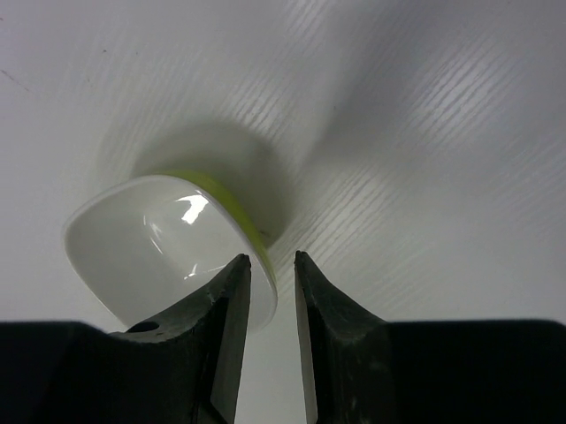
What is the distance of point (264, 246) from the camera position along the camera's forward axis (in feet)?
0.692

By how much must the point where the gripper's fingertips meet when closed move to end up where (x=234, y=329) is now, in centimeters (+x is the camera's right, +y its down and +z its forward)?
(-1.0, 1.6, -4.3)

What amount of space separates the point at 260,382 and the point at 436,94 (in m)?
0.232

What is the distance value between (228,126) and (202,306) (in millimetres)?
115

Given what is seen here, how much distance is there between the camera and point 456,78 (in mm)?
155

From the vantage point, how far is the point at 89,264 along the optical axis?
20.5 centimetres

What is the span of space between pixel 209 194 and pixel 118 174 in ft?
0.229

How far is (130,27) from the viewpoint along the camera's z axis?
0.537ft

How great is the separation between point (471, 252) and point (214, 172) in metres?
0.150

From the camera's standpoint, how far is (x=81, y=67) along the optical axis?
0.175 m

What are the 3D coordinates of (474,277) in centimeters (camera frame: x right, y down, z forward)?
(11.0, 3.7, 20.1)

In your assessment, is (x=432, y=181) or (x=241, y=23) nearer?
(x=241, y=23)

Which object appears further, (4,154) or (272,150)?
(4,154)

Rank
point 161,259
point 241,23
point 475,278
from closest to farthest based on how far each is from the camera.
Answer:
point 241,23, point 475,278, point 161,259

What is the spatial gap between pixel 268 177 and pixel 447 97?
0.095 metres

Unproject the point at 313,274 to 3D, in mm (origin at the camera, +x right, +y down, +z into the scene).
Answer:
(9, 20, 114)

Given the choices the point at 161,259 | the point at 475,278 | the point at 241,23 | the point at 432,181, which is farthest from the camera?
the point at 161,259

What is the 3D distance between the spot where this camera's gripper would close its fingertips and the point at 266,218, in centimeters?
5.6

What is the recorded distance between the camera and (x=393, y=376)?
0.101ft

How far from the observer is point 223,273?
0.384 feet

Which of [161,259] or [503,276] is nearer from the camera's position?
[503,276]

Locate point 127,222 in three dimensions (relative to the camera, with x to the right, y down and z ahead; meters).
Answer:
(-0.095, 0.005, 0.210)

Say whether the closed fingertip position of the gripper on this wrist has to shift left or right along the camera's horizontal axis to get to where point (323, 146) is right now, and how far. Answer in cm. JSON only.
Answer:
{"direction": "right", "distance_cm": 2.5}

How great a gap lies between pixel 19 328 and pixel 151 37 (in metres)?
0.166

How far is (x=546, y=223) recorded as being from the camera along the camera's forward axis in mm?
180

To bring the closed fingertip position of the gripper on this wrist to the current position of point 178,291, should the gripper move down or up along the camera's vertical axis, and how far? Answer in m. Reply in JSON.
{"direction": "down", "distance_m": 0.033}

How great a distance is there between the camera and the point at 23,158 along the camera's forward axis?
0.205 m
